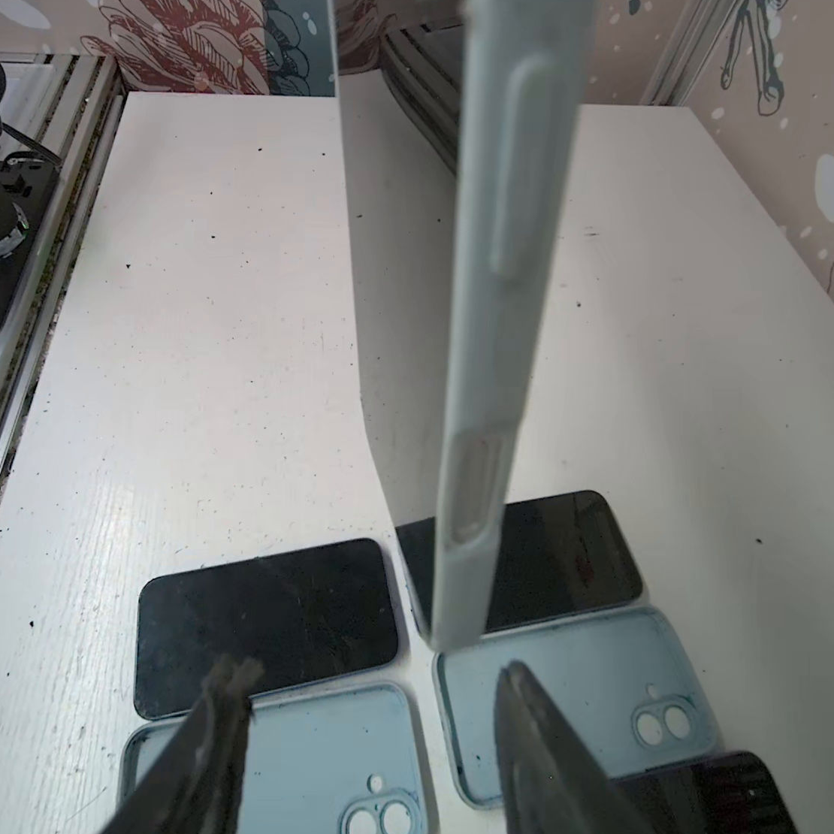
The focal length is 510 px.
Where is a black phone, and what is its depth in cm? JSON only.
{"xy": [299, 609], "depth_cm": 29.9}
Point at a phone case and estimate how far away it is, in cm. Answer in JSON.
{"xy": [334, 775], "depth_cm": 26.5}
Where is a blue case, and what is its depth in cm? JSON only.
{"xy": [610, 666], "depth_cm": 30.0}
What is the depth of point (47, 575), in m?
0.31
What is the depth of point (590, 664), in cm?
30.0
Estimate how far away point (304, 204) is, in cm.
50.4
